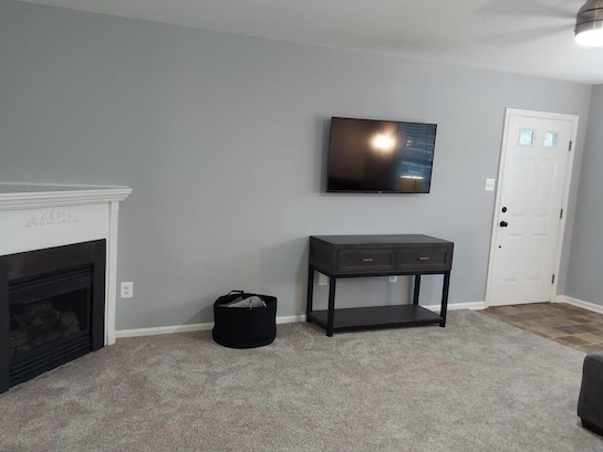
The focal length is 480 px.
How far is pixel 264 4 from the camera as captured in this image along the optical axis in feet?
9.31

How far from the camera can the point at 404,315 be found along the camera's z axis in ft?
13.6

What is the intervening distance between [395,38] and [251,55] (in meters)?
1.07

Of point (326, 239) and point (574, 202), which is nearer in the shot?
point (326, 239)

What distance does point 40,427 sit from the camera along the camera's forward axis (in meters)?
2.30

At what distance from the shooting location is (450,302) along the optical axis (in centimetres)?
469

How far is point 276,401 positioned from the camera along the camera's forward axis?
271cm

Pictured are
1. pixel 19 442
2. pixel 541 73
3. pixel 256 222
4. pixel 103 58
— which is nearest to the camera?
pixel 19 442

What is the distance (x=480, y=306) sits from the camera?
190 inches

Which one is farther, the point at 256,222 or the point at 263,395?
the point at 256,222

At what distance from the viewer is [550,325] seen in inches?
175

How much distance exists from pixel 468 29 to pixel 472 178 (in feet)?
5.61

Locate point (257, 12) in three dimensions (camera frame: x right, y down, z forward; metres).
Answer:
(-0.28, -1.35, 2.99)

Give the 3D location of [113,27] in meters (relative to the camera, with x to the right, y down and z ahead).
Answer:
(-1.28, -1.36, 3.20)

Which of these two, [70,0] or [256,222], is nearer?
[70,0]

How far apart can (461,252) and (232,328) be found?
2434 millimetres

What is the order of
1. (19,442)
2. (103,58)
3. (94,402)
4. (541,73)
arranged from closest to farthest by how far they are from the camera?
1. (19,442)
2. (94,402)
3. (103,58)
4. (541,73)

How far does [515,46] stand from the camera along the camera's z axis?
11.7 feet

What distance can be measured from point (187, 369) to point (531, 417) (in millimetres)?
2059

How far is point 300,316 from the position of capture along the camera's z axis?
4085mm

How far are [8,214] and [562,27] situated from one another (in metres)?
3.49

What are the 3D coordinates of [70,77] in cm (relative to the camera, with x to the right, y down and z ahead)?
(-155, -99, 314)

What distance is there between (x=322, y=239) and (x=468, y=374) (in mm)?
1440
